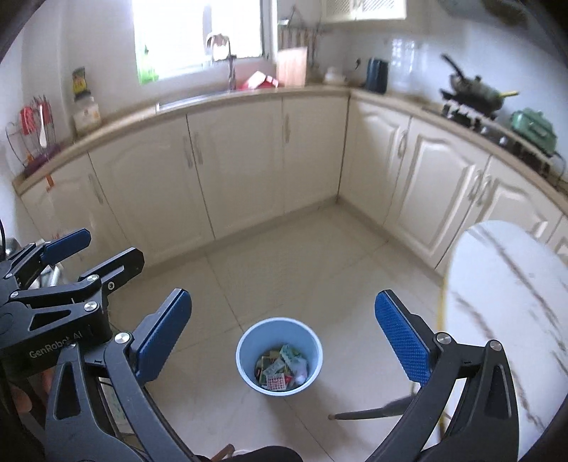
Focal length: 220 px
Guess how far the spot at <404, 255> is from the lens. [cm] 109.6 cm
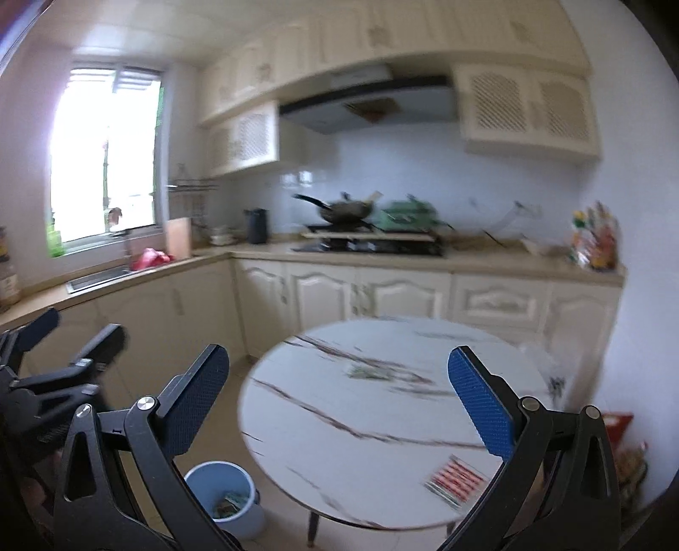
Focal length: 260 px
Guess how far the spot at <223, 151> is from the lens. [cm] 166.7 cm
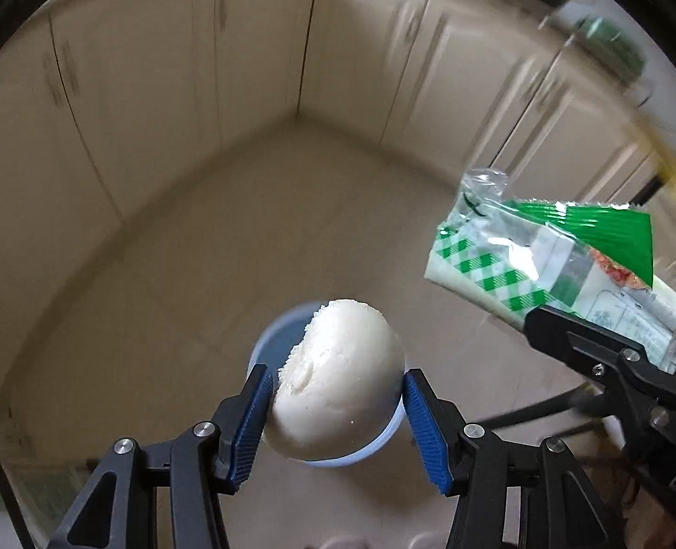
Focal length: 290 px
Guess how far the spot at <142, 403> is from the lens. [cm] 51.1 cm
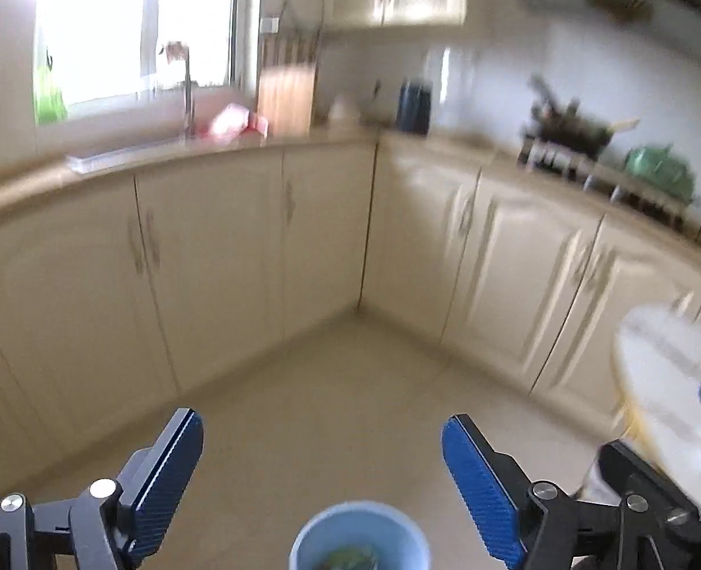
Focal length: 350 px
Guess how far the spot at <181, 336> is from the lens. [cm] 96.6 cm
